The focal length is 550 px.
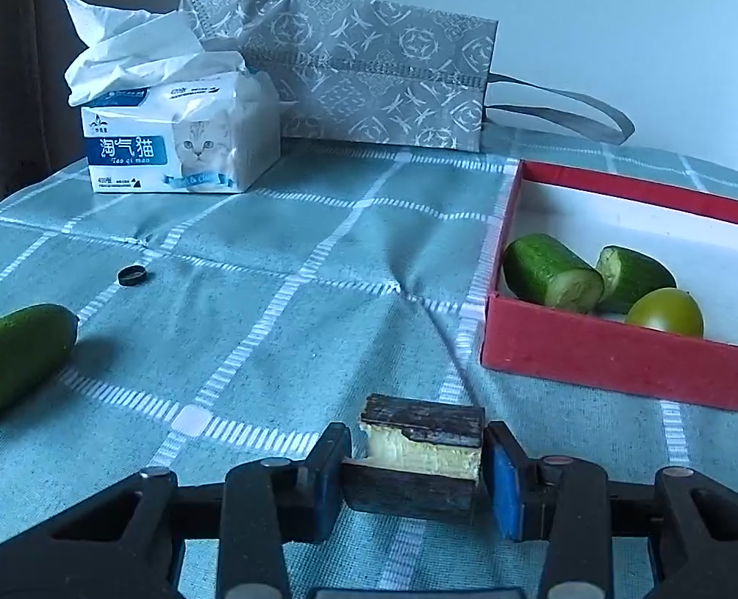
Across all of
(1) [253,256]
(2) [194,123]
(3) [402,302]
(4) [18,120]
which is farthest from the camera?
(4) [18,120]

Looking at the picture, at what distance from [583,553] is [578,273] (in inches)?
6.83

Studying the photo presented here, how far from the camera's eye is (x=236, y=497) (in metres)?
0.09

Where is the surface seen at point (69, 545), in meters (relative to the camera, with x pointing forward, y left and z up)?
(0.064, 0.043, -0.034)

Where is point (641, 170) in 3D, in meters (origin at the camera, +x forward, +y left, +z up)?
(0.464, -0.255, 0.124)

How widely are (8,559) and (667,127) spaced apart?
0.80 metres

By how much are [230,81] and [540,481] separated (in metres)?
0.33

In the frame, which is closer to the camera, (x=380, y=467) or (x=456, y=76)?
(x=380, y=467)

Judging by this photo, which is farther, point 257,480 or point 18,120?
point 18,120

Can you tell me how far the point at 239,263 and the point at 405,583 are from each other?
20.0 centimetres

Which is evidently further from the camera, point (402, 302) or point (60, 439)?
point (402, 302)

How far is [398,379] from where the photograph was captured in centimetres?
21.2

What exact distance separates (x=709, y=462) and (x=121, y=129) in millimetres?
400

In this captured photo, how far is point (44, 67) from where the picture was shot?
2.787 feet

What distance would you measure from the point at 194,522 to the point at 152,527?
15 millimetres

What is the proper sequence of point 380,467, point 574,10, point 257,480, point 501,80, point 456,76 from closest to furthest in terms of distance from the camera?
point 257,480
point 380,467
point 456,76
point 501,80
point 574,10

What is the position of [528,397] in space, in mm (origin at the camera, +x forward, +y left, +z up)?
(205, -62, -38)

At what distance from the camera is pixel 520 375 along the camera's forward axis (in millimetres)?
216

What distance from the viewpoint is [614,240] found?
32.3 cm

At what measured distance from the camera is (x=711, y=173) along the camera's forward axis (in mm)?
476

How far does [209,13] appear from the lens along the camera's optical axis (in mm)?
439

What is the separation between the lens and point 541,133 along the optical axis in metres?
0.54

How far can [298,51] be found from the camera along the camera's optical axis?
0.44 metres
